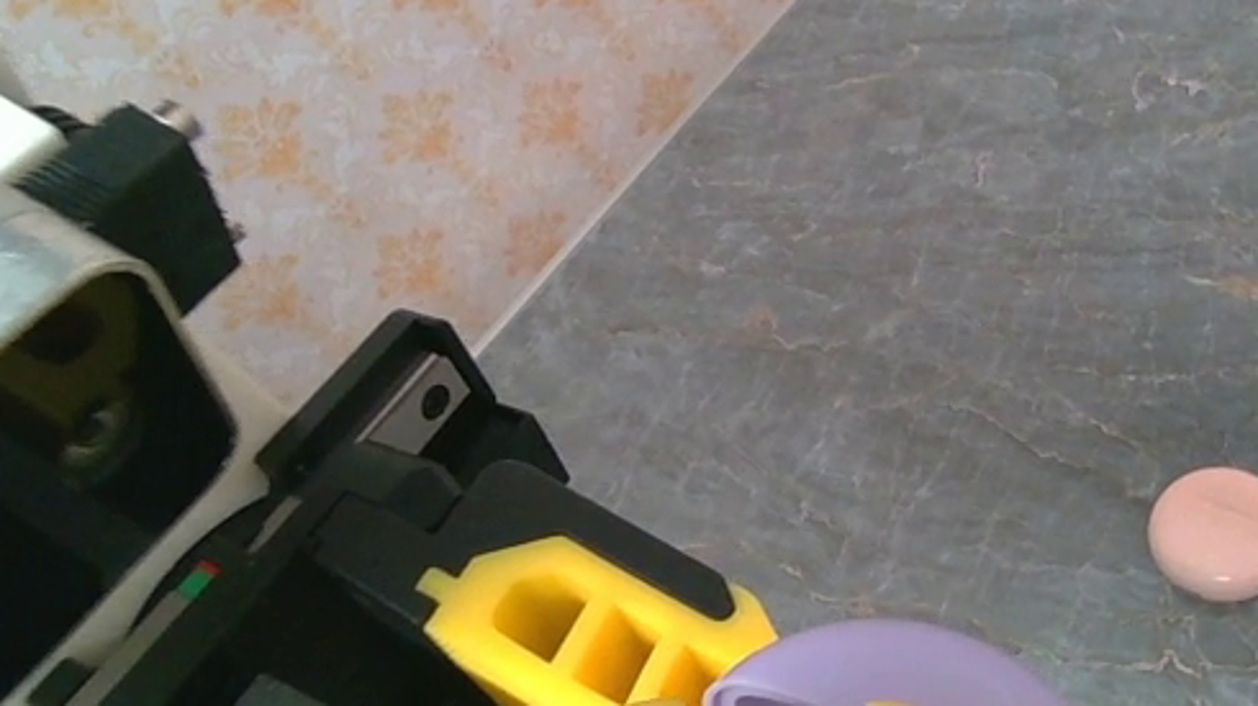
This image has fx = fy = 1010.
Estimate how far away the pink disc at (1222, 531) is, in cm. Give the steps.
Physical size ~ 4.9 cm
Edge pixels: (1222, 468), (1222, 602)
Apparent size = 602 - 468 = 134 px
Distance = focal length * physical size / apparent size = 1010 * 4.9 / 134 = 36.9 cm
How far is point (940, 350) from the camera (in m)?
0.479
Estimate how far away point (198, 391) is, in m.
0.104
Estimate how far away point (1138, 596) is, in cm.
37.7
